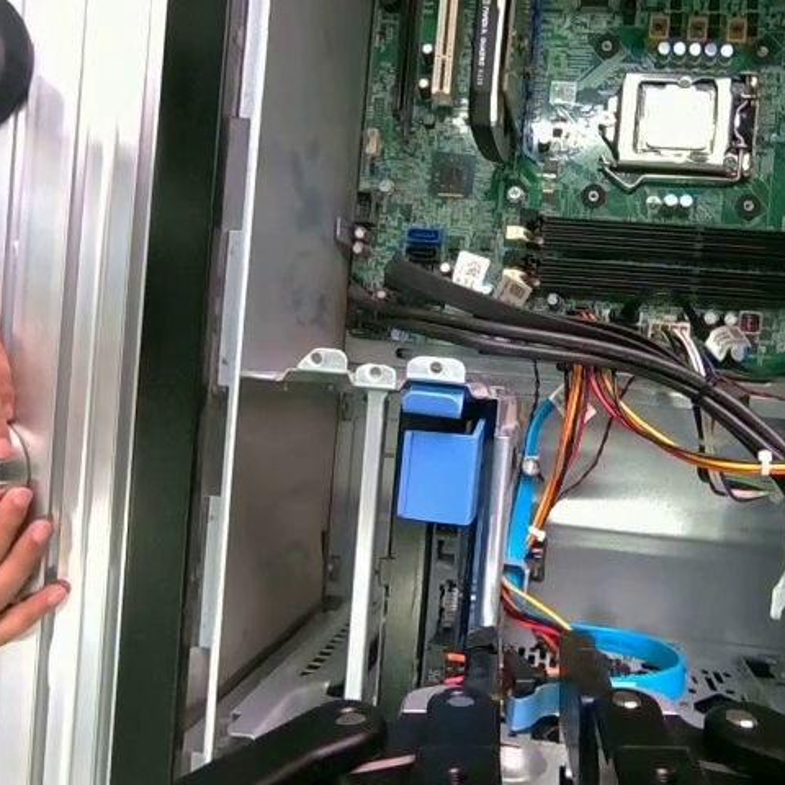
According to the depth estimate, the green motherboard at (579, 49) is 12.7 inches from the camera.
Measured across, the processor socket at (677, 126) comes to 2.0 inches.
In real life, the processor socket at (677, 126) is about 2.8 inches long.
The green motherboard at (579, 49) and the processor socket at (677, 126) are 2.5 inches apart.
